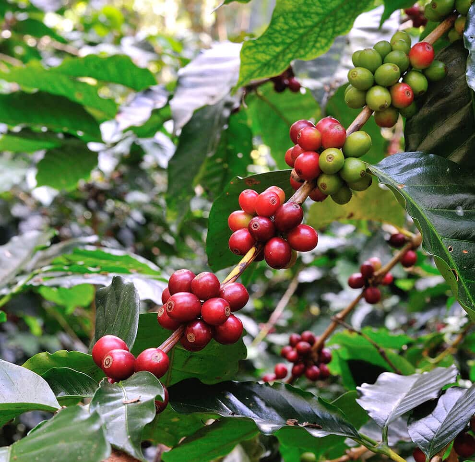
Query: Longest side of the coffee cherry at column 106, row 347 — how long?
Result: Looks like 1.4cm.
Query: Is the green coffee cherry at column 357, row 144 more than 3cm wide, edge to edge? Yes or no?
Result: no
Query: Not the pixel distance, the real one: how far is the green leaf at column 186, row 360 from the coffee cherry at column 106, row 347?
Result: 7.2cm or so.
